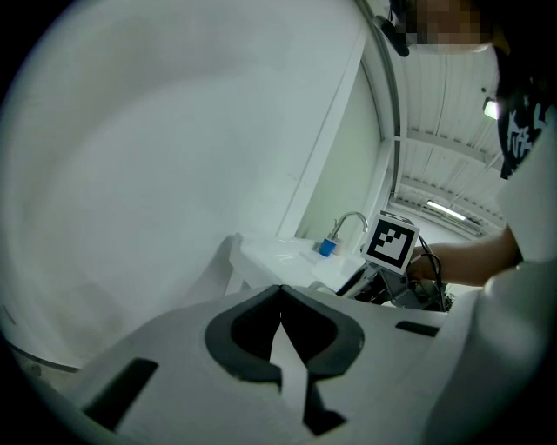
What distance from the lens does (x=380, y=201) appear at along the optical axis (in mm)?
2370

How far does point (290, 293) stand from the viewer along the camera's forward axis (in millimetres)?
91

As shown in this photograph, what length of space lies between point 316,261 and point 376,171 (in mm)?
1980

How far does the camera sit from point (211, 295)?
32.8 cm

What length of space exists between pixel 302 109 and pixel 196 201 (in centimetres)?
36.7

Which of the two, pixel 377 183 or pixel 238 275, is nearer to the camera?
pixel 238 275

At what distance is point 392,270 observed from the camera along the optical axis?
13.0 cm

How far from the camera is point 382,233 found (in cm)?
14.9

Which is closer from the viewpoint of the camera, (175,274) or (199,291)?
(175,274)

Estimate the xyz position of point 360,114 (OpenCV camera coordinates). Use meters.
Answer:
(0.725, -0.961, 0.861)

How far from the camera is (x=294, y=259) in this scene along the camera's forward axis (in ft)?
1.42

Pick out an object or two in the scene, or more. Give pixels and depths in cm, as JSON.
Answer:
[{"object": "plain white wall", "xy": [173, 148], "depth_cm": 16.8}]

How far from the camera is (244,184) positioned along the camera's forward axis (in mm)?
287

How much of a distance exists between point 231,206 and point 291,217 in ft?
0.72

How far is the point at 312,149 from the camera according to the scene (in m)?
0.39

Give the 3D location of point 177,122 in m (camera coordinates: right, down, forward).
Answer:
(-0.169, -0.164, 0.153)

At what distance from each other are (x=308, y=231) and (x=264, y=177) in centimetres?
62.3

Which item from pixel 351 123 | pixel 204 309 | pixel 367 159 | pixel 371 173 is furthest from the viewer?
pixel 371 173
